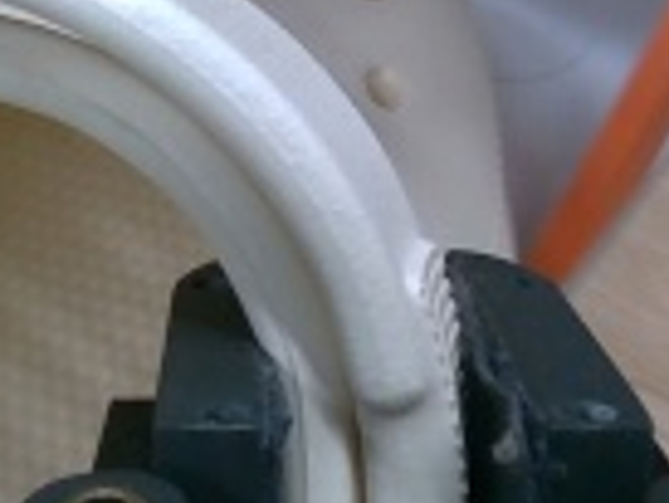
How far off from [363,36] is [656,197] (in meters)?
0.108

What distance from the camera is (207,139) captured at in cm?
8.4

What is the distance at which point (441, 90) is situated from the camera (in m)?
0.144

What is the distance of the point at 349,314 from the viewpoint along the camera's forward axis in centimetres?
8.3

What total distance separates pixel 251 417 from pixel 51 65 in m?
0.031

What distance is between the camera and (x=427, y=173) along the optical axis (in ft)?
0.430

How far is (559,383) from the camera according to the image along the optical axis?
8.3 centimetres

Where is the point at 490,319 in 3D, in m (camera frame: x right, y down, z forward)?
(0.013, 0.006, 0.093)

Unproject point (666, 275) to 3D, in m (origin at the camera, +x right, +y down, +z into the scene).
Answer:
(0.065, 0.005, 0.214)

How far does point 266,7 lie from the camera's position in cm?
13.2

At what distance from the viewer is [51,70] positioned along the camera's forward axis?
3.25 inches

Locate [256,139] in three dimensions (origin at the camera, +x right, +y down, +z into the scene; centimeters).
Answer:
(-0.6, -0.9, 8.2)

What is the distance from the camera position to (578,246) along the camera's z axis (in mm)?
187

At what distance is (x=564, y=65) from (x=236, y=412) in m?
0.167

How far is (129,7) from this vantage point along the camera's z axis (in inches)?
2.98
